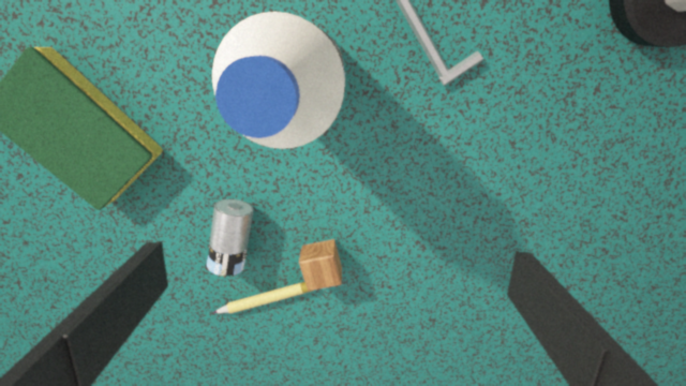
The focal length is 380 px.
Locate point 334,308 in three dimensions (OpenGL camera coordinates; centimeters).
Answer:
(-0.8, -11.8, -39.1)

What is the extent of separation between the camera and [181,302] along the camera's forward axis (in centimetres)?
38.8

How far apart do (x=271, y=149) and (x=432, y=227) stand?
0.164m

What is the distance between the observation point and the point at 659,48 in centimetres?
29.9

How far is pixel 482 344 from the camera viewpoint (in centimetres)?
40.8

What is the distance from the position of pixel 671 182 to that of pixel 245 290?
408 mm

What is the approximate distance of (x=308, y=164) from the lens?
33.4 cm

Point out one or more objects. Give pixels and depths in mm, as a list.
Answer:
- block [321, 265]: 335 mm
- sponge [72, 127]: 298 mm
- battery [229, 237]: 324 mm
- hex key [432, 48]: 292 mm
- pen [264, 298]: 375 mm
- bottle [272, 88]: 140 mm

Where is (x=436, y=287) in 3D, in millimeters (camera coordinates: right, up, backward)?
(94, -95, -381)

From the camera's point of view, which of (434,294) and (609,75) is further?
(434,294)

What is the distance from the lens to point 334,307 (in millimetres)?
390

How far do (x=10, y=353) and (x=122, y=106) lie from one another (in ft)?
1.046

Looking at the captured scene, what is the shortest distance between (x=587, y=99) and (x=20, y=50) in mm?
459

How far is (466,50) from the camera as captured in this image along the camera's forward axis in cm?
30.0

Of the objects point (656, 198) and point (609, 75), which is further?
point (656, 198)

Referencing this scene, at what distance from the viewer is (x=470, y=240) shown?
36.2 cm

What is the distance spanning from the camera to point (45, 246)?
36.5 centimetres

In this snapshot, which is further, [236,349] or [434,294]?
[236,349]
